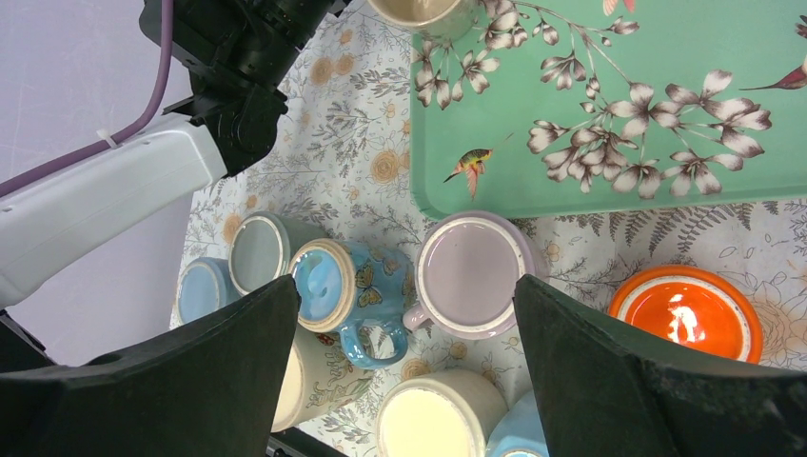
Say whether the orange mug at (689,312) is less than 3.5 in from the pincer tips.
No.
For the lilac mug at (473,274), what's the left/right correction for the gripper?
5 cm right.
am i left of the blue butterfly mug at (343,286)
No.
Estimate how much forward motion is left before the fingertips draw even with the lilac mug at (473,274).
Approximately 10 cm.
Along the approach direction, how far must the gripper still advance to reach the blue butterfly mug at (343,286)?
Approximately 11 cm.
